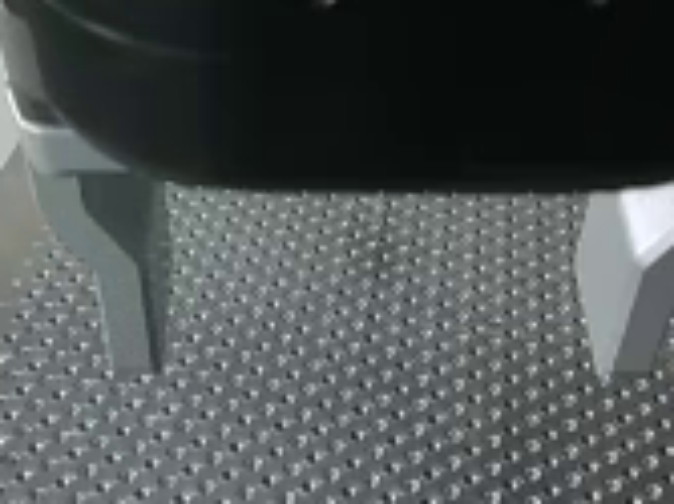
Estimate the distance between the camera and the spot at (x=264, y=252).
30.1 inches.
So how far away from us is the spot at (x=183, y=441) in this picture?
About 24.6 inches from the camera.
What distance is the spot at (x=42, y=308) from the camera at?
I'd say 27.7 inches.
